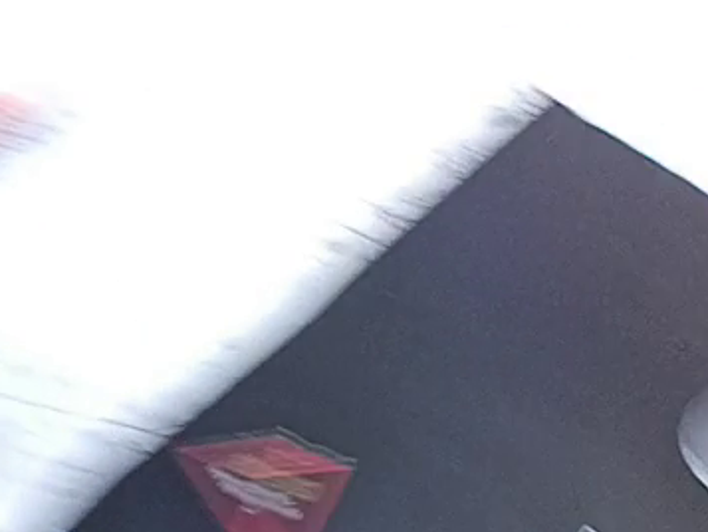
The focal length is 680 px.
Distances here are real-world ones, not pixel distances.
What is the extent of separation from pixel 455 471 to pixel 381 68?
1.139ft

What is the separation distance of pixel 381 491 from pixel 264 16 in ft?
1.546

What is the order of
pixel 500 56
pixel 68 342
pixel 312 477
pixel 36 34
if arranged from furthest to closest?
pixel 36 34, pixel 500 56, pixel 68 342, pixel 312 477

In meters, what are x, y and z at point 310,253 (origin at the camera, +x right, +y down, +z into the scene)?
(-0.029, -0.009, 0.453)

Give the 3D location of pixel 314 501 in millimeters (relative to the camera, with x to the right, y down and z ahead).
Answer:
(-20, 127, 351)

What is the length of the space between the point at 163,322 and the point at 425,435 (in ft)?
0.614

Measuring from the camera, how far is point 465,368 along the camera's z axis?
0.389m

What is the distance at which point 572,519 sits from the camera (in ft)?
1.084

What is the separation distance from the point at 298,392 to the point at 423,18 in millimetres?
352

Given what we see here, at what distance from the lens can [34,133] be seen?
1.818ft

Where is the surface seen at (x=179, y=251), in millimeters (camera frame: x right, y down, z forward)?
(-123, -11, 466)

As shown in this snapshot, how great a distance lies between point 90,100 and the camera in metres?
0.592

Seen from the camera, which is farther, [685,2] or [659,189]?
[659,189]

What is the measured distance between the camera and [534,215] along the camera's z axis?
45.0cm

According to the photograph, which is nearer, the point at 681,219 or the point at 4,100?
the point at 681,219

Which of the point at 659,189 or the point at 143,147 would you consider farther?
the point at 143,147

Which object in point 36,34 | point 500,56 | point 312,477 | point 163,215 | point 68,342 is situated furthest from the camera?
point 36,34

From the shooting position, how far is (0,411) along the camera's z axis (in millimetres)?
406

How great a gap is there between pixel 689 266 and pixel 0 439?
470 mm

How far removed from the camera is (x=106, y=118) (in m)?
0.570

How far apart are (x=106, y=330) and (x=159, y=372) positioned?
0.186 feet

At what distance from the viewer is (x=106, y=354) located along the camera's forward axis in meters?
0.423

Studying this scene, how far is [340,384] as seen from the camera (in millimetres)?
392
